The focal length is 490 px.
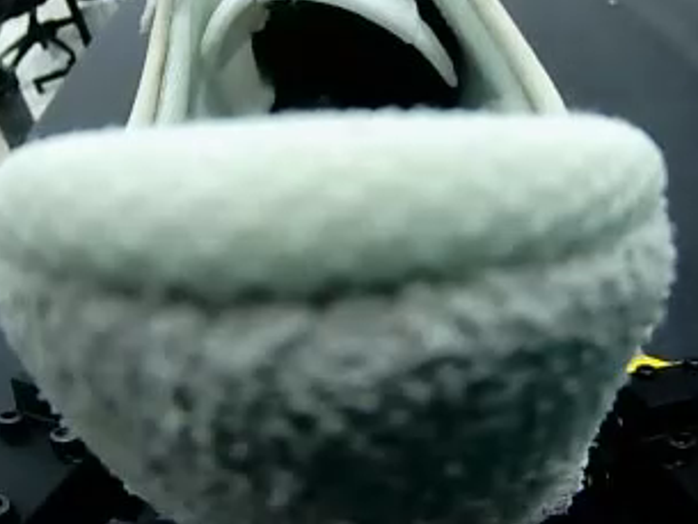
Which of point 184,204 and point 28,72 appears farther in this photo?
point 28,72

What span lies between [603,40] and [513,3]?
6.0cm

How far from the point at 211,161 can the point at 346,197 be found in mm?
11

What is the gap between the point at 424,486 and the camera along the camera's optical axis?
0.159 ft

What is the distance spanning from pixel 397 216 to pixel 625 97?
0.652 feet

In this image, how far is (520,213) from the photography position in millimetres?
38

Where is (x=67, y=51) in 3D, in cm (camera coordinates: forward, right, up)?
(175.1, -128.4, 86.6)

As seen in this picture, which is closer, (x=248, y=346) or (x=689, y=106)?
(x=248, y=346)

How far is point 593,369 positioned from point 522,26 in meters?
0.234

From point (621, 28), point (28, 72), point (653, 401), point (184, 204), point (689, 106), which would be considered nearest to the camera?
point (184, 204)

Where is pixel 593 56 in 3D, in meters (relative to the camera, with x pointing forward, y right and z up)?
(0.201, 0.122, 0.097)

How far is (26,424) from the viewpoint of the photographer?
0.230 ft

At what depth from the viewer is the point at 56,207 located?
3.6 cm

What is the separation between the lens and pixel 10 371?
139 millimetres

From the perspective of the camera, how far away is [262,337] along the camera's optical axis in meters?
0.039

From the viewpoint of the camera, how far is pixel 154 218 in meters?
0.036

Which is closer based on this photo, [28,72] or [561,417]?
[561,417]

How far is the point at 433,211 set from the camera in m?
0.037

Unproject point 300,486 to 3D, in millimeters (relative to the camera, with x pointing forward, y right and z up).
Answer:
(47, -5, -24)

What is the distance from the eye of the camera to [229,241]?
0.036m

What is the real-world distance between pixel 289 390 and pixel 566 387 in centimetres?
2.7

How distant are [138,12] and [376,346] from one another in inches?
13.98

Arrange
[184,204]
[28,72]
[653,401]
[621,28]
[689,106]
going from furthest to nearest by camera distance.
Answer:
1. [28,72]
2. [621,28]
3. [689,106]
4. [653,401]
5. [184,204]
